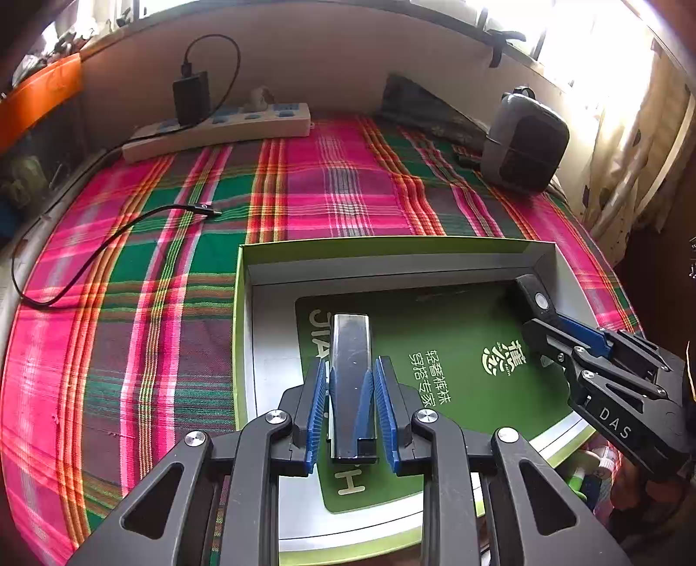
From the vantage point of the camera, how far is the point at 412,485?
4.15 inches

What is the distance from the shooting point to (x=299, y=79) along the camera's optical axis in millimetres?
299

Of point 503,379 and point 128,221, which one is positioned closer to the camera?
point 503,379

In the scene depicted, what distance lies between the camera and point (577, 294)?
157 mm

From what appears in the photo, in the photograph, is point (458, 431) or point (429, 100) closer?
point (458, 431)

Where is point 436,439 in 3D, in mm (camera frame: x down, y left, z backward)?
(41, -25, -66)

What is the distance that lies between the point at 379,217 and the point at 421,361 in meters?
0.121

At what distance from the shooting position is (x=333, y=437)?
106mm

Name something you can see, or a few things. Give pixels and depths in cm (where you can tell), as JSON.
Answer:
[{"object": "shallow white box", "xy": [540, 261], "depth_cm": 19.2}, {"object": "slim dark bar", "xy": [350, 348], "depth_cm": 13.0}, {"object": "white power strip", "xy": [218, 131], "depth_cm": 24.8}, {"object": "loose cable", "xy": [112, 240]}]

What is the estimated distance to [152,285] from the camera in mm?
147

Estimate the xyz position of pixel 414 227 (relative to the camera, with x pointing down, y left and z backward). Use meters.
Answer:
(-0.056, -0.055, -0.210)

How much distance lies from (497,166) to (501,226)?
92 millimetres

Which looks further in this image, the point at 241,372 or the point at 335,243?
the point at 335,243

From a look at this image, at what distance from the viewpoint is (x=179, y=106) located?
0.713ft

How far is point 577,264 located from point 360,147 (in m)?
0.303

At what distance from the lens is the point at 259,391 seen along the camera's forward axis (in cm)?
12.2

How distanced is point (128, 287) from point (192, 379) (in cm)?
9.0

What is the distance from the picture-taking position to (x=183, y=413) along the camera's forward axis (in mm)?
110
